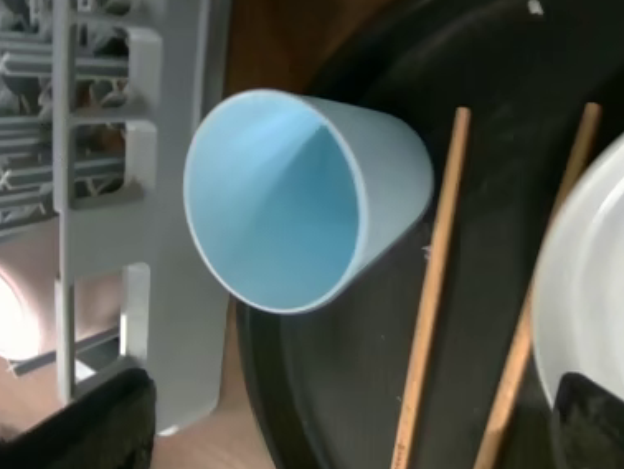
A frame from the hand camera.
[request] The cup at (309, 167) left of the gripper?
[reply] Yes
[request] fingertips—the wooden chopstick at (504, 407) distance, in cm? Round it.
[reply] Looks like 17 centimeters.
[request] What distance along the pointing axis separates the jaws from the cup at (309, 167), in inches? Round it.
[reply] The cup at (309, 167) is 6 inches ahead.
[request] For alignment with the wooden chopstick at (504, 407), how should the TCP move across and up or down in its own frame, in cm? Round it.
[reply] The gripper should go 7 centimeters right and 11 centimeters down.
